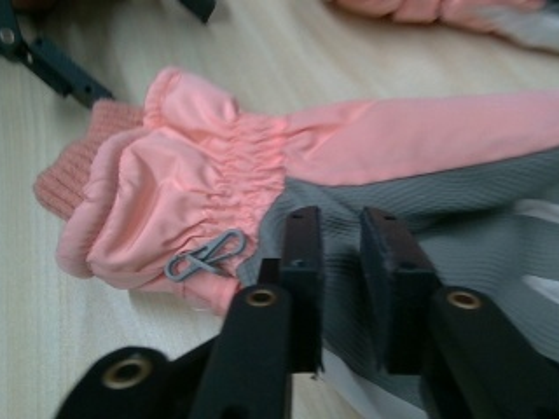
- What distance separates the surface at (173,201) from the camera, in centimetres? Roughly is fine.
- ~13 cm.
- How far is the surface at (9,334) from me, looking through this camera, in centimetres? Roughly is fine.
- ~16 cm.
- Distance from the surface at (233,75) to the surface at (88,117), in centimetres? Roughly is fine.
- ~8 cm.
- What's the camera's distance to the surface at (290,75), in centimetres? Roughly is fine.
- ~20 cm.
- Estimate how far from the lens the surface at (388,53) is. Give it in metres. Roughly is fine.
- ~0.20 m.
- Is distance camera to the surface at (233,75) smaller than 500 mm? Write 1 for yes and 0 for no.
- 1
